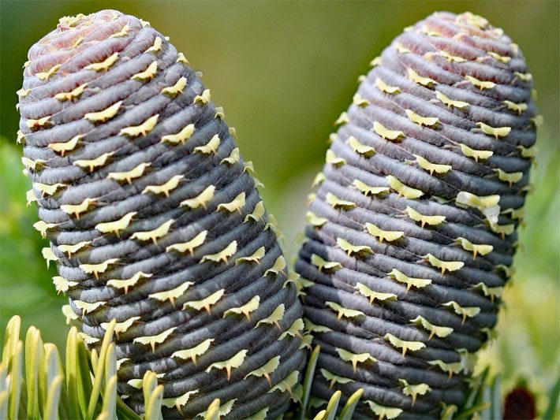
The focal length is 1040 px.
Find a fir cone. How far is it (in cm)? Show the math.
Location: (419, 217)
Edge pixels: (371, 416), (466, 16)
Apparent span = sqrt((466 - 371)**2 + (416 - 16)**2) = 411 px
True span ~ 6.1 cm
Depth = focal length * true span / apparent span = 1040 * 6.1 / 411 = 15.4 cm
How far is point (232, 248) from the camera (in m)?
0.141
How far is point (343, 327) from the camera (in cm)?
15.4
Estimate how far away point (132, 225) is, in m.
0.138
